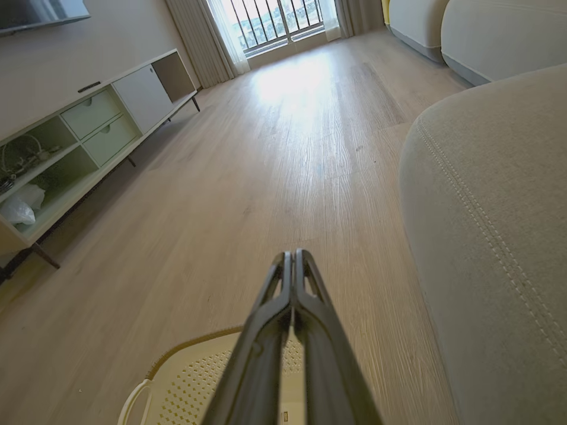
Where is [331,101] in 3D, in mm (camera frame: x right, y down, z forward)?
(268, -615, 1615)

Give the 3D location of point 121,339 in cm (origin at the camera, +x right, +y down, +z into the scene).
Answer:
(-42.1, 33.2, 77.3)

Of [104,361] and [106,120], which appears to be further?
[106,120]

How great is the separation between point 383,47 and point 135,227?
2079 millimetres

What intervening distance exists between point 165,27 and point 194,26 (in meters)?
0.293

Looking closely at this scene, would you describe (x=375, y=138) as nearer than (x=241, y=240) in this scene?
No

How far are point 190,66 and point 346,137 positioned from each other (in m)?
2.673

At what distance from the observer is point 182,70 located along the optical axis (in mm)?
2301

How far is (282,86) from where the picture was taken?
2.238 m

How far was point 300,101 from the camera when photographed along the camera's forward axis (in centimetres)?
180.6

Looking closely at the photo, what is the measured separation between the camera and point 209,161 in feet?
5.045

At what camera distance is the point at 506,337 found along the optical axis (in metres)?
0.205

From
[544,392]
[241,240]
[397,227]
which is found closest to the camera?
[544,392]

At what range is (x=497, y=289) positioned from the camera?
0.219 m

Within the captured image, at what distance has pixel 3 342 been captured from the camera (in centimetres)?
94.5

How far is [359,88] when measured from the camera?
64.44 inches

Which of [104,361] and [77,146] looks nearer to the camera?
[104,361]

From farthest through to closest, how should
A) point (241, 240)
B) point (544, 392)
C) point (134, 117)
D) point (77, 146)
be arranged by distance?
1. point (134, 117)
2. point (77, 146)
3. point (241, 240)
4. point (544, 392)

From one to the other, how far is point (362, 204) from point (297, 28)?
3008mm

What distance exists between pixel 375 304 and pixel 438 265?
271mm

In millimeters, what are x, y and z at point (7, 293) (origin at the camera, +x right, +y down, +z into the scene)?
(-1123, 331, 1188)

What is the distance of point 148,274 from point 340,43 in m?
2.758

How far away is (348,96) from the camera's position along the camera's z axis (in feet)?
5.214
